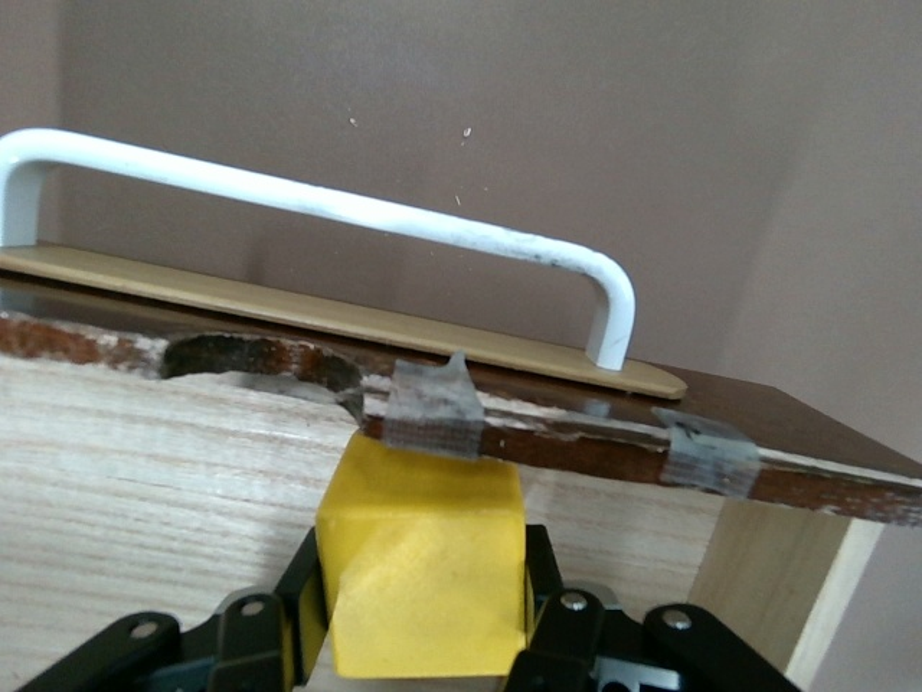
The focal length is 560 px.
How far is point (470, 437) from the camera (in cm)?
11.5
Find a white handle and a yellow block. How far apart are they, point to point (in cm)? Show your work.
White handle: pixel (359, 209), depth ≈ 13.0 cm
Yellow block: pixel (418, 571), depth ≈ 13.8 cm
Offset across the image ≈ 8.9 cm
Depth offset = 13.8 - 13.0 = 0.8 cm
Distance = √(offset across the image² + depth offset²) = √(8.9² + 0.8²) = 8.9 cm
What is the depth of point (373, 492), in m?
0.141
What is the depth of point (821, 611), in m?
0.156
